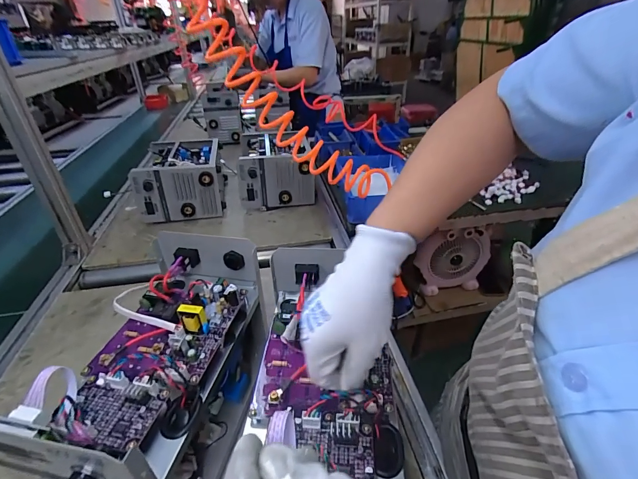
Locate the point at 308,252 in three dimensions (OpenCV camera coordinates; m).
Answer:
(-0.014, 0.016, 0.433)

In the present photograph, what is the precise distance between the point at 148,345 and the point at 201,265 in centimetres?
13.3

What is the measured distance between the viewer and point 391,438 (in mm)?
317

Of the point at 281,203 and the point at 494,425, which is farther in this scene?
the point at 281,203

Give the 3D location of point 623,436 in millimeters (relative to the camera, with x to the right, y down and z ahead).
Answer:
(135, 87, 149)

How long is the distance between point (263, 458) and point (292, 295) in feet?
0.938

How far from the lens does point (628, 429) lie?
0.487ft

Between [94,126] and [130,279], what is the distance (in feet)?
5.601

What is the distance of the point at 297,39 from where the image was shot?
57.94 inches

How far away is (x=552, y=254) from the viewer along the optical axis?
201 mm

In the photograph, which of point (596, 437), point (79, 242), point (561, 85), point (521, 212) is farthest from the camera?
point (521, 212)

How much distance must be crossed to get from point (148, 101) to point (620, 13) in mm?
2531

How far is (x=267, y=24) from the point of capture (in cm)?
159.1

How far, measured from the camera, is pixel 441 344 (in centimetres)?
141.8

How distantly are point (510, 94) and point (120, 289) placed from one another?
2.508ft

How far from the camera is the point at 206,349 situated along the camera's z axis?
1.236ft

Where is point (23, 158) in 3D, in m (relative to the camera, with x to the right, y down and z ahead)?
(-0.629, -0.173, 0.718)

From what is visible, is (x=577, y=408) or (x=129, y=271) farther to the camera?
(x=129, y=271)

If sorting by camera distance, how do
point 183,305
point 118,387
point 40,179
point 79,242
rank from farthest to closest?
point 79,242 > point 40,179 > point 183,305 > point 118,387

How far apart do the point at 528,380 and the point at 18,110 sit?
951 mm

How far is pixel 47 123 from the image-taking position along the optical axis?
1.865 meters

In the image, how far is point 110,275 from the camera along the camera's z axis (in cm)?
80.4

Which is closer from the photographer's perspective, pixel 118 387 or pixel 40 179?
pixel 118 387
